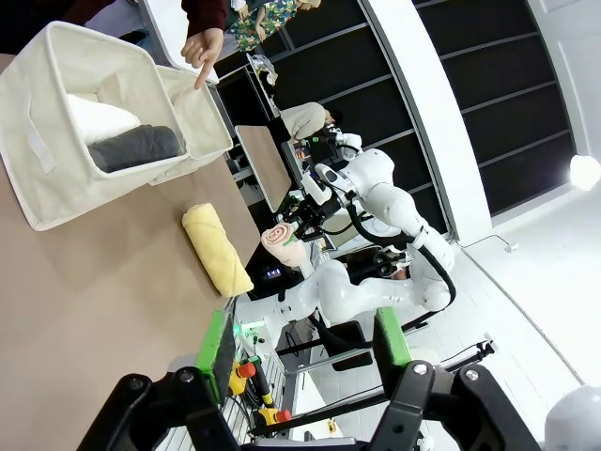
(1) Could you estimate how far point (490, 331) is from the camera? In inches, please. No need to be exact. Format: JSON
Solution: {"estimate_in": 109}
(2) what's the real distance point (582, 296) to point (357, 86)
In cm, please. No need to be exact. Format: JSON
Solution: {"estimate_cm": 345}
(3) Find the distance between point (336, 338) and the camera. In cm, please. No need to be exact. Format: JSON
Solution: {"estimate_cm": 234}
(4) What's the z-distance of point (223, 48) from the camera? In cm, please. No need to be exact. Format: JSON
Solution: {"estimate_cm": 239}
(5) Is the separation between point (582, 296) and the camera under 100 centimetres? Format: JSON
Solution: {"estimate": false}
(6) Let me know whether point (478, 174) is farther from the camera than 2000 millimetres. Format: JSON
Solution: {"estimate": true}
